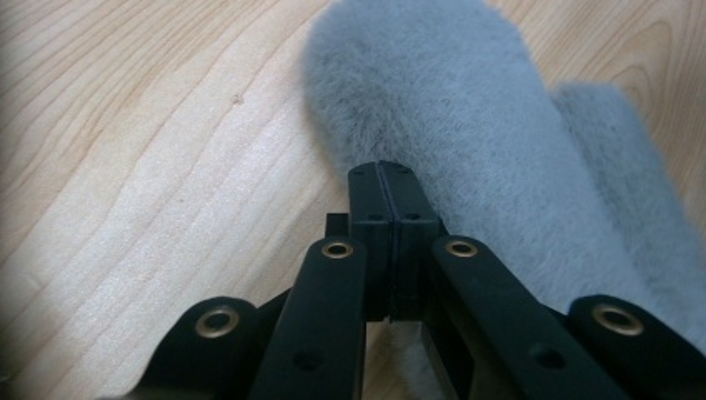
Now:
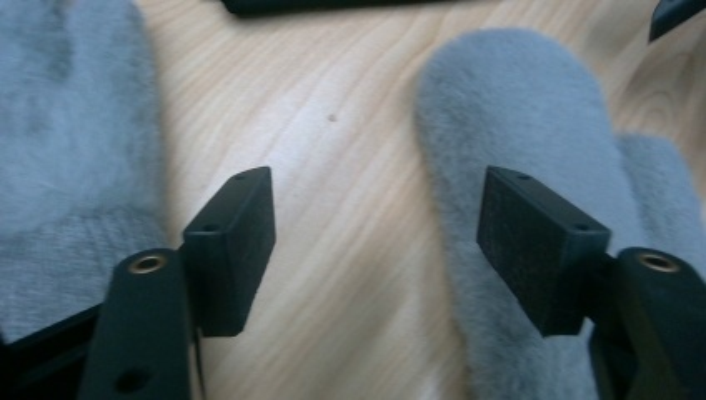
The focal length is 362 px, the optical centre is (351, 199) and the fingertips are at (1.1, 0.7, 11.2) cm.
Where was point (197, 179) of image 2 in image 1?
[48, 181]
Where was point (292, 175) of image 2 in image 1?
[179, 173]
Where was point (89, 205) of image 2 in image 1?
out of view
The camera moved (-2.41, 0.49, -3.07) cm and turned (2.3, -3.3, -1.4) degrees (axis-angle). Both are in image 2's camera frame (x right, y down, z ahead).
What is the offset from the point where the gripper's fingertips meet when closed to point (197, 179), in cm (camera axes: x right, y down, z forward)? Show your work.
In image 1: (48, 181)
Lens distortion: small
Without the rotation = (48, 181) rotated by (-2.3, 3.3, 1.4) degrees = (83, 189)
Parallax in x = 83 − 197 = -114 px
Pixels from centre = 83 − 351 = -268 px
Depth = (focal length × move right − pixels from centre × move ahead) ÷ parallax = (362 × (-2.41) − (-268) × (-3.07)) ÷ (-114) = (-872.42 − 822.76) ÷ (-114) = -1695.18 ÷ (-114) = 14.9 cm
Right of the camera = (x − centre x) × depth ÷ focal length = (197 − 351) × 14.9 ÷ 362 = -6.3 cm
Down from the camera = (y − centre y) × depth ÷ focal length = (179 − 199) × 14.9 ÷ 362 = -0.8 cm
Offset = (right, down, depth) − fingertips = (-6.3, -0.8, 14.9) − (1.1, 0.7, 11.2) = (-7.4, -1.5, 3.7) cm
Between the fingers? no
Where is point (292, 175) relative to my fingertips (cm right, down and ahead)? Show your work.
In image 1: (179, 173)
Lens distortion: small
Without the rotation = (179, 173) rotated by (-2.3, 3.3, 1.4) degrees = (205, 184)
Parallax in x = 205 − 292 = -87 px
Pixels from centre = 205 − 351 = -146 px
Depth = (focal length × move right − pixels from centre × move ahead) ÷ parallax = (362 × (-2.41) − (-146) × (-3.07)) ÷ (-87) = (-872.42 − 448.22) ÷ (-87) = -1320.64 ÷ (-87) = 15.2 cm
Right of the camera = (x − centre x) × depth ÷ focal length = (292 − 351) × 15.2 ÷ 362 = -2.5 cm
Down from the camera = (y − centre y) × depth ÷ focal length = (175 − 199) × 15.2 ÷ 362 = -1.0 cm
Offset = (right, down, depth) − fingertips = (-2.5, -1.0, 15.2) − (1.1, 0.7, 11.2) = (-3.6, -1.7, 4.0) cm
Between the fingers? no
